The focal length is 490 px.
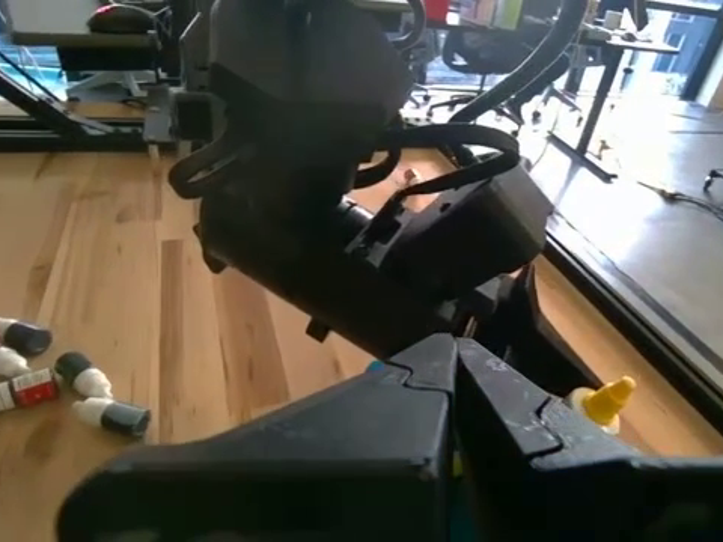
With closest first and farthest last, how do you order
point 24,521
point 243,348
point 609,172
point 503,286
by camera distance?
point 503,286
point 24,521
point 243,348
point 609,172

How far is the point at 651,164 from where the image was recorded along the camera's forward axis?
10.800 ft

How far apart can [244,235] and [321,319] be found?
0.049 metres

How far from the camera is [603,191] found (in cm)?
288.8

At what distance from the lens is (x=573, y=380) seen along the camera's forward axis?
240 mm

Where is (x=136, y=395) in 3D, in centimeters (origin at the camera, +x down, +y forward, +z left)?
(8.9, 36.5, 15.9)

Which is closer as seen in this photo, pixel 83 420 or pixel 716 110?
pixel 83 420

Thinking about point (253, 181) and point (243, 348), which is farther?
point (243, 348)

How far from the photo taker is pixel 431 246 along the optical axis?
0.201 metres

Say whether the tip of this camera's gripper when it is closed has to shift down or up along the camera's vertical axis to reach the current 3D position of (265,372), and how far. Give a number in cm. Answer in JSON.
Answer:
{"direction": "down", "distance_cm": 6.1}

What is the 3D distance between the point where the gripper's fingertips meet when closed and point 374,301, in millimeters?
105

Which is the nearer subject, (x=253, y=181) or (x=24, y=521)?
(x=253, y=181)

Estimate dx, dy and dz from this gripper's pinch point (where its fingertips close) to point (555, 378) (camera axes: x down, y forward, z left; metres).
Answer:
(0.037, 0.136, -0.078)

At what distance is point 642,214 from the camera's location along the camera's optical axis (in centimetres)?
269.2

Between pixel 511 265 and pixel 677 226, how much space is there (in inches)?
118.21

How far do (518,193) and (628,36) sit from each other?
3.173 metres

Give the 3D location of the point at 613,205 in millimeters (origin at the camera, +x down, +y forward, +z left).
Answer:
(-387, 2745, -1491)

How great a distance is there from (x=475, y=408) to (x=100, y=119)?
0.734m

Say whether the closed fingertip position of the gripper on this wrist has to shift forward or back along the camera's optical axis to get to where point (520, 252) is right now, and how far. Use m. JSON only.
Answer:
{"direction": "forward", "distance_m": 0.081}

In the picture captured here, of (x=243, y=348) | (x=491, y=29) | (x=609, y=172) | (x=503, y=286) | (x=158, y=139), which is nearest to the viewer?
(x=503, y=286)

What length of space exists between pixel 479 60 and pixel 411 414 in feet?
11.105

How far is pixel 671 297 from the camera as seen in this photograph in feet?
6.721

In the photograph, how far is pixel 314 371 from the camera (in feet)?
1.299

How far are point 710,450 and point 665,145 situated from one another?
4.073 metres

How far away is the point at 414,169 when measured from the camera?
726mm

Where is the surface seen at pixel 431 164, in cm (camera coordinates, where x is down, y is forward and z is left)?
(-16.4, 74.9, -11.0)

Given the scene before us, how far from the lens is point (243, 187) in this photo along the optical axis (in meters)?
0.191
